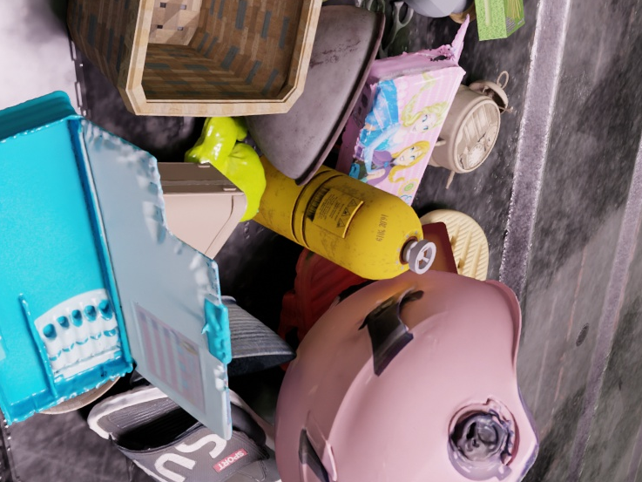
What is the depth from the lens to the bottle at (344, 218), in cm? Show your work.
Opposite edges: (264, 187), (434, 261)
True size across the view: about 15.0 cm
Size in pixels = sqrt((434 - 264)^2 + (261 - 187)^2) = 185 px
Focal length: about 800 px
Distance from the camera = focal length * true size / size in pixels = 800 * 15.0 / 185 = 64.9 cm
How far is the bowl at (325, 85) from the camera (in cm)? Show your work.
Opposite edges: (379, 12), (272, 164)
True size across the view: about 14.2 cm
Size in pixels = sqrt((379 - 272)^2 + (164 - 12)^2) = 186 px
Distance from the camera = focal length * true size / size in pixels = 800 * 14.2 / 186 = 61.1 cm
